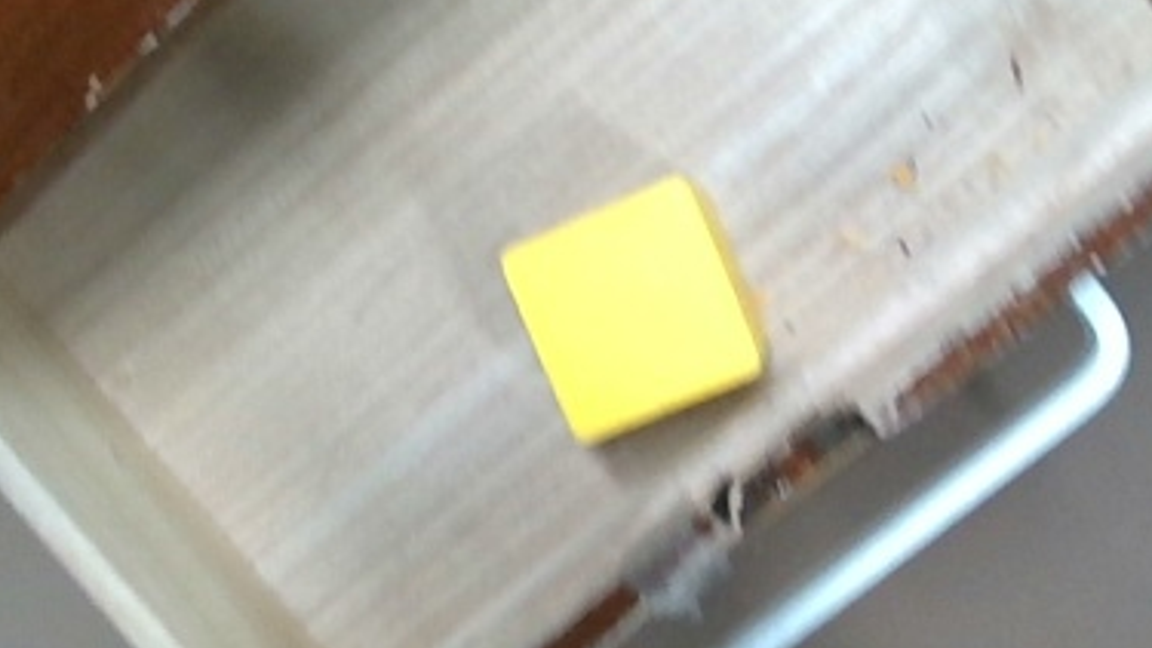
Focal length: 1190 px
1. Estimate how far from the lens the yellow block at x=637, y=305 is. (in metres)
0.276 metres
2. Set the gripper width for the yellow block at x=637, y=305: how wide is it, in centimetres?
5.0 centimetres
